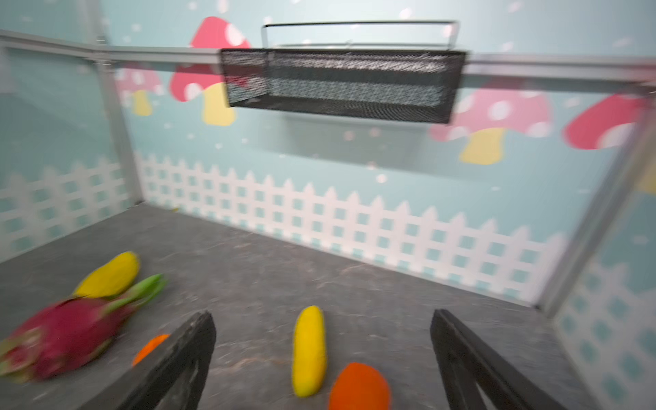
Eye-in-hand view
Query: Moving the magenta dragon fruit seen at (65, 336) only sideways to close the gap with the yellow oblong plastic mango seen at (311, 359), does it go left or right?
Result: Right
Query: If the yellow oblong plastic mango seen at (311, 359) is tapped gently on its left side as the camera sees it, so it shifts a bit, are the magenta dragon fruit seen at (65, 336) and the yellow oblong plastic mango seen at (311, 359) further apart or closer together afterwards?
Result: Further apart
